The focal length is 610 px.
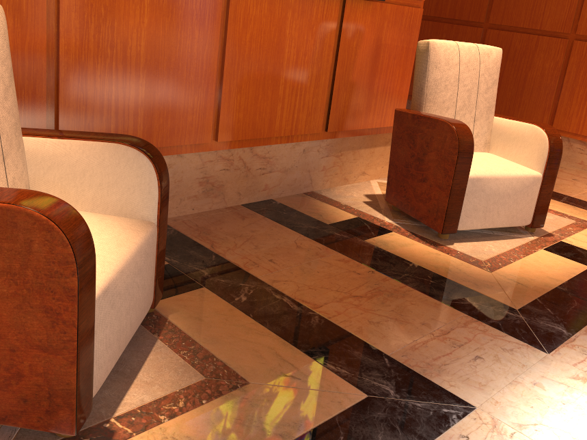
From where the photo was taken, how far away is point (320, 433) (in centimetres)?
162

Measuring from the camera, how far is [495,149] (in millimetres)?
3515

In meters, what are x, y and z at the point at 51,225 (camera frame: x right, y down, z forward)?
(-0.50, 0.01, 1.26)

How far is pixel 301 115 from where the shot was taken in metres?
3.29

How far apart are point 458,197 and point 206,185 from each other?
1.26 m

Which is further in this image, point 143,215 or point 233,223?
point 233,223

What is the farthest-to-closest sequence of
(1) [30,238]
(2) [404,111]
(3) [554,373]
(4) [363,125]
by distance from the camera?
1. (4) [363,125]
2. (2) [404,111]
3. (3) [554,373]
4. (1) [30,238]

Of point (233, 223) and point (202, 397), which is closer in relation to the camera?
point (202, 397)

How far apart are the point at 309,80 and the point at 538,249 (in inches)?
58.9

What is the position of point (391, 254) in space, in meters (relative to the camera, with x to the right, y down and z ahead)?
(0.46, 0.16, 2.84)

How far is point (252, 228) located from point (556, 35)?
11.9 feet

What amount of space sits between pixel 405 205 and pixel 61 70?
73.7 inches

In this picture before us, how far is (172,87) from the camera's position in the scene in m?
2.65

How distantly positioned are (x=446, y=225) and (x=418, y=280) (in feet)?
1.80

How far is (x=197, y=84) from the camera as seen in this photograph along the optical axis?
9.01 feet

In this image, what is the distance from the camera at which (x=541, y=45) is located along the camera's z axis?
5175 millimetres

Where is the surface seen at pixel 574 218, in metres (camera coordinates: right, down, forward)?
(1.74, -0.01, 3.75)

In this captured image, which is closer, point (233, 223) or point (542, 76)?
point (233, 223)

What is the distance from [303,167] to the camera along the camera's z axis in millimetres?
3498

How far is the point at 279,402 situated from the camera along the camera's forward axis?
1720 millimetres

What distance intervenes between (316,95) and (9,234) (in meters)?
2.29

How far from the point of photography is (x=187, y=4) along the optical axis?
257 centimetres

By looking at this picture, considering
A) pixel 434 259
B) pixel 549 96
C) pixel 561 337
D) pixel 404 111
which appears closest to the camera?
pixel 561 337
